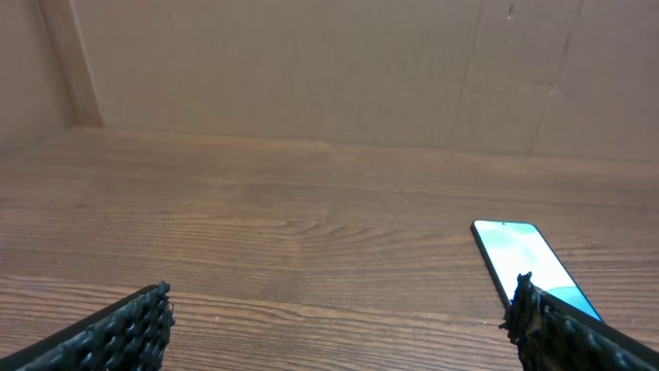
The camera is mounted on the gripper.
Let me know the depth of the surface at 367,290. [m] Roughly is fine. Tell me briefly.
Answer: The surface at 367,290 sits 0.32 meters from the camera.
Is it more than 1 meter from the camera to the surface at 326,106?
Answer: nope
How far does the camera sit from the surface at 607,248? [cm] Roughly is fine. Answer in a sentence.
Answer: From the lens, the surface at 607,248 is about 38 centimeters away.
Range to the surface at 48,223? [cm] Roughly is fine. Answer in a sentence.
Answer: Relative to the camera, the surface at 48,223 sits at a depth of 39 centimeters.
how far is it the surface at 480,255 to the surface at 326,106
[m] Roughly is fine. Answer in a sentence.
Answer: In the real scene, the surface at 480,255 and the surface at 326,106 are separated by 0.36 meters, point to point.
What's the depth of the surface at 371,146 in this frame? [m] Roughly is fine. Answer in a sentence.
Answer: Looking through the camera, the surface at 371,146 is about 0.61 meters away.
